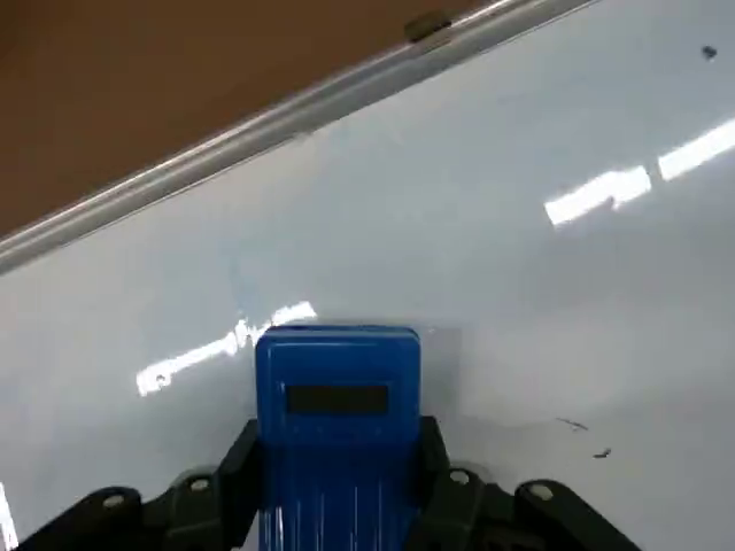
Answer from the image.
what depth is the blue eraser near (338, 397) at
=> Approx. 131 mm
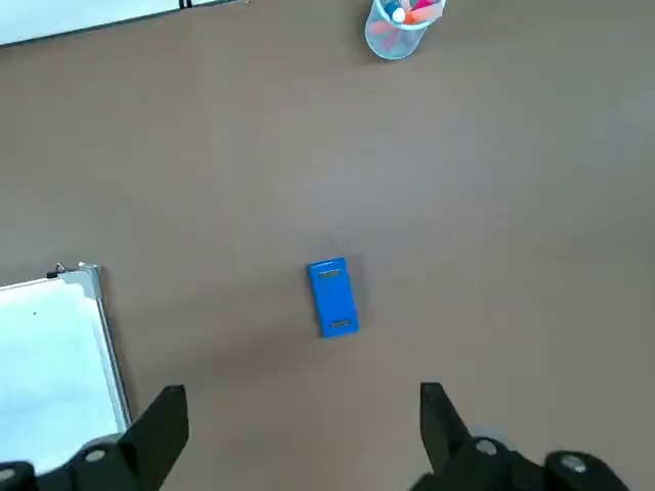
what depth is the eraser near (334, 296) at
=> Approx. 556 mm
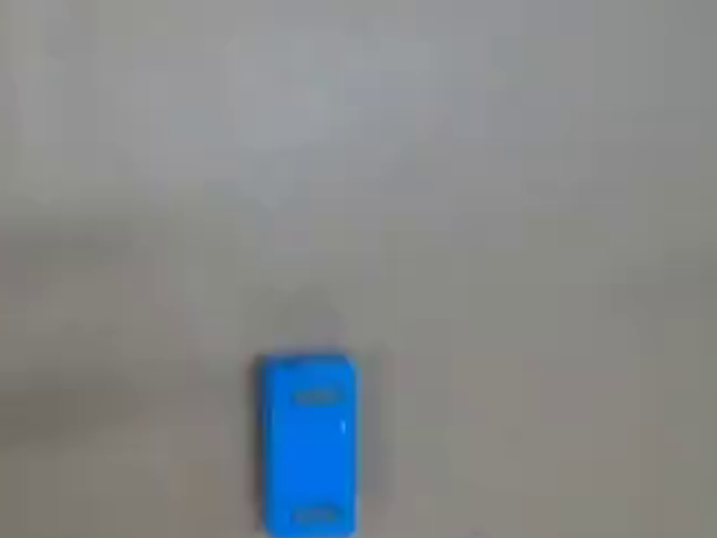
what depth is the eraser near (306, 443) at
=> Approx. 499 mm
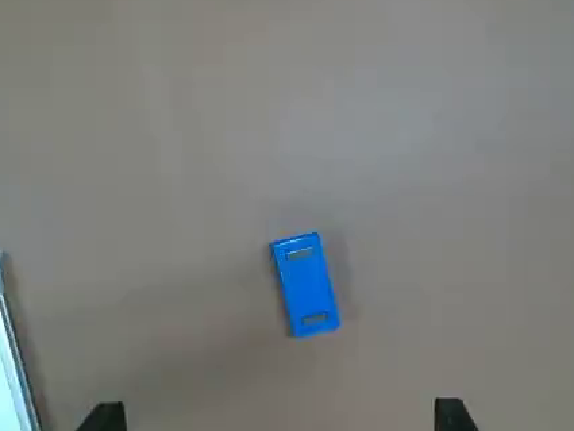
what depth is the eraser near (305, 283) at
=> Approx. 563 mm
